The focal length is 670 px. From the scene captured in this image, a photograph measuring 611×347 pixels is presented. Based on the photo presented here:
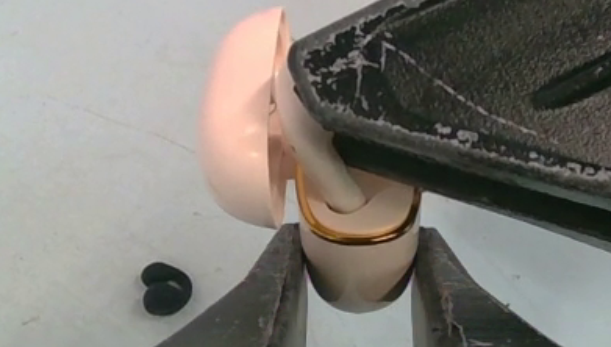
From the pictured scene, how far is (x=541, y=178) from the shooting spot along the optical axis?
0.288ft

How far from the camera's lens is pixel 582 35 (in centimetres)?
9.2

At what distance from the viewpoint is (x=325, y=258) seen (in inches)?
4.72

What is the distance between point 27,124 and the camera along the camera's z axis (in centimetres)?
39.9

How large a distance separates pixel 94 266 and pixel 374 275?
9.57 inches

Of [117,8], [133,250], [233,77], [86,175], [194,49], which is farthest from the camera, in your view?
[117,8]

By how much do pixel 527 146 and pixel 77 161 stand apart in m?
0.328

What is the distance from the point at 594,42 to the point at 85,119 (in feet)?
1.156

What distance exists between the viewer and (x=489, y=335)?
0.281 ft

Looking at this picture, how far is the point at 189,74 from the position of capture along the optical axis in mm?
428

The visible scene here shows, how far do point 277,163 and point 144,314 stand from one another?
0.222 meters

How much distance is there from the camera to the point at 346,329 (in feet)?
1.020

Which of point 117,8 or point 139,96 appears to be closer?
point 139,96

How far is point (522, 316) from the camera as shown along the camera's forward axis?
12.33 inches

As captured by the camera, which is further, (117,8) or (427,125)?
(117,8)

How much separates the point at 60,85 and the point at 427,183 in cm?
35.8

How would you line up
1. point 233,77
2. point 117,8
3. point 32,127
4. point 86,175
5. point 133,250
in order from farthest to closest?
1. point 117,8
2. point 32,127
3. point 86,175
4. point 133,250
5. point 233,77

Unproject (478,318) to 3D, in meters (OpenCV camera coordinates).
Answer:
(0.024, 0.020, 0.092)

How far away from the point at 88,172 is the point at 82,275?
6.6 cm

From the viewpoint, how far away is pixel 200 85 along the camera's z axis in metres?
0.420

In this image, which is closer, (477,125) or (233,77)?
(477,125)

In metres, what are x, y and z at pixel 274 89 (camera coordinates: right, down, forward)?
(-0.005, -0.015, 0.118)

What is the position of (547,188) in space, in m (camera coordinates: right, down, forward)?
(0.033, 0.002, 0.089)
